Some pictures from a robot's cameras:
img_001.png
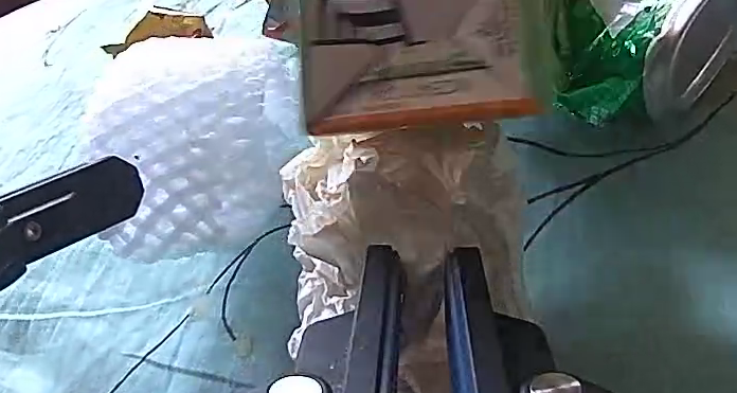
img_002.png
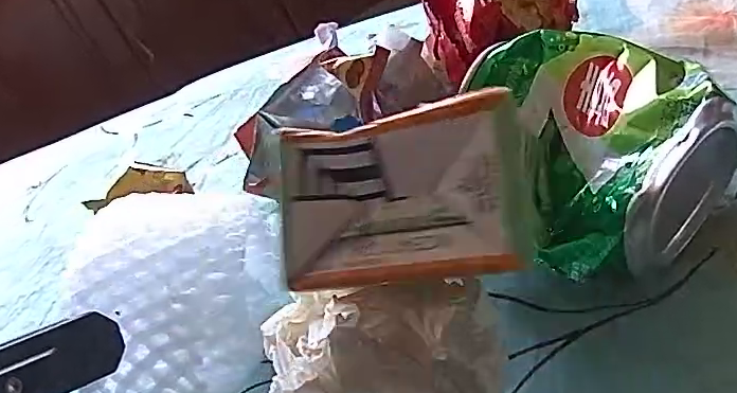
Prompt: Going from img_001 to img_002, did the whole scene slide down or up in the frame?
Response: down

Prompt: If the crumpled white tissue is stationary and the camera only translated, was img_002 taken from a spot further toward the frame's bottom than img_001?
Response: no

